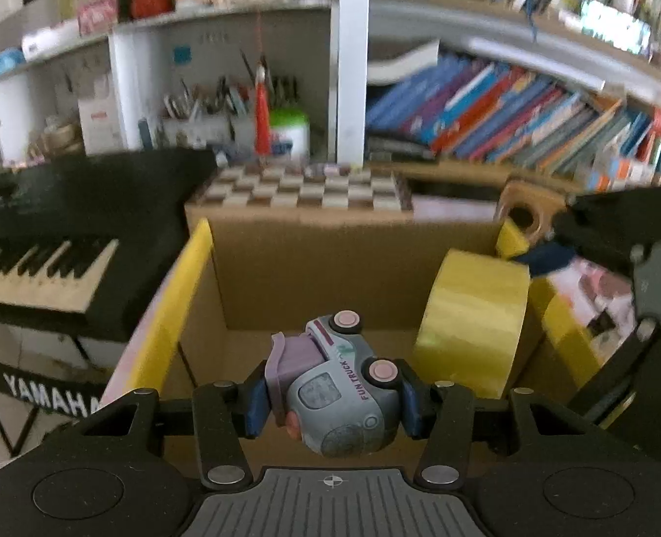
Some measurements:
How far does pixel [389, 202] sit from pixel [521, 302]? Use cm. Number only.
31.5

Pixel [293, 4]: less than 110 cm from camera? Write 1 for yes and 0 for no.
1

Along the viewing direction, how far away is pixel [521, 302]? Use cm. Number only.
14.0

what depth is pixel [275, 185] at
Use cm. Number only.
47.2

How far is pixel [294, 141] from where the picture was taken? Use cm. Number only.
58.6

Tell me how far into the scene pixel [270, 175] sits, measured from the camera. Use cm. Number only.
50.0

